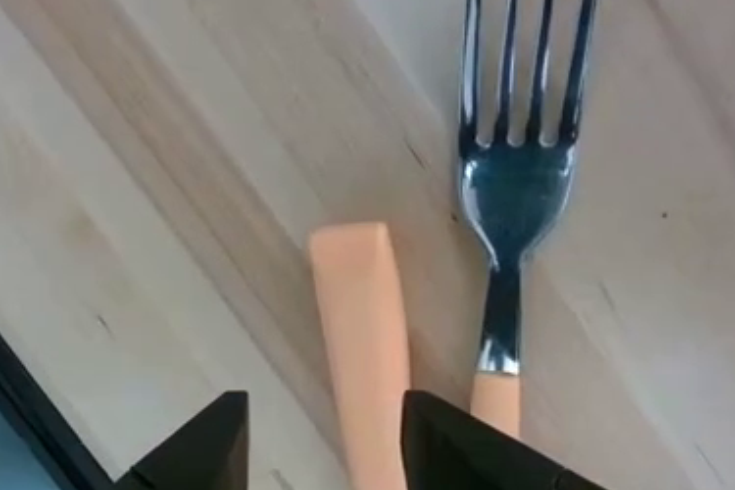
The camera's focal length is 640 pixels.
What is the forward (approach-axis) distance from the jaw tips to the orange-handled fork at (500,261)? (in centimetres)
4.0 cm

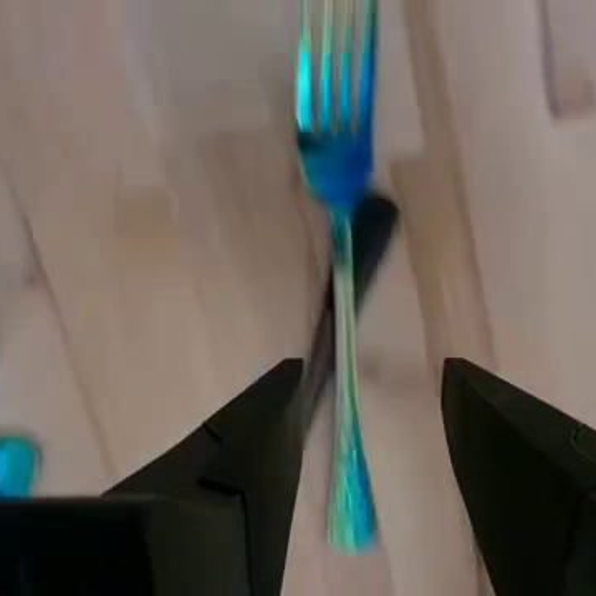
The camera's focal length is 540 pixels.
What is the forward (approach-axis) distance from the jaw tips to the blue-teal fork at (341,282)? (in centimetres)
8.6 cm

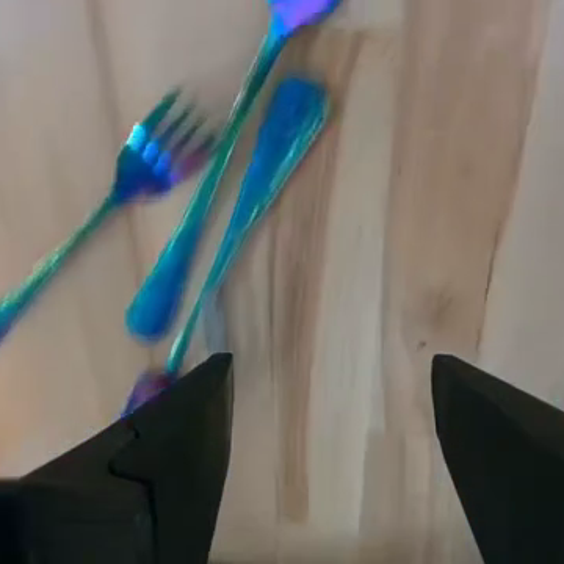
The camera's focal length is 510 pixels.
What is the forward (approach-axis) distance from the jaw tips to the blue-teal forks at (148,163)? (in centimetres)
9.7 cm

